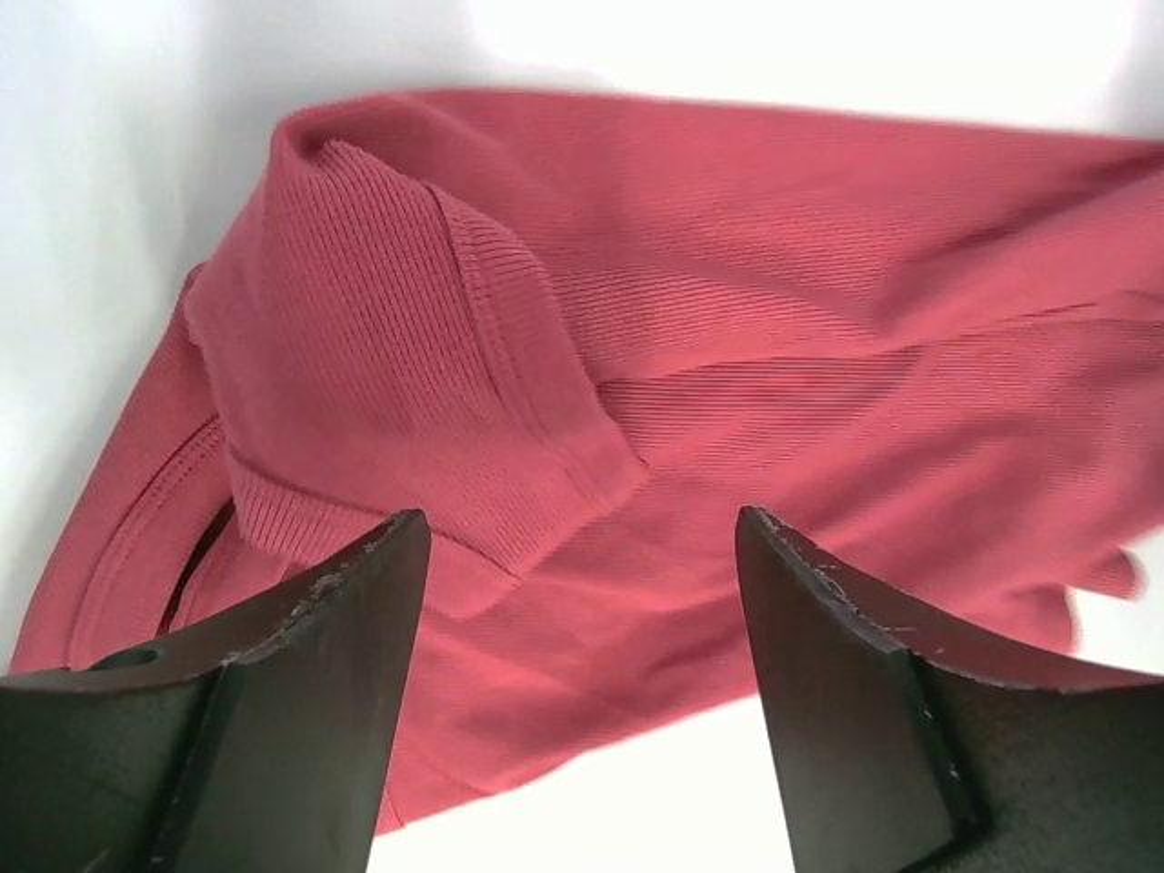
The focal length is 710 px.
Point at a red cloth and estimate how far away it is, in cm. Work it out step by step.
Pixel: (632, 355)
Edges: (580, 749), (615, 99)
Size in pixels = √((615 - 580)² + (749 - 99)²) = 651 px
Real size ≈ 21.1 cm
Distance from the camera = focal length · real size / size in pixels = 710 · 21.1 / 651 = 23.0 cm
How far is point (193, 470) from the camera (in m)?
0.197
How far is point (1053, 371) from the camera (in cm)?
26.8
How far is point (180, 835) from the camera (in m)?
0.064
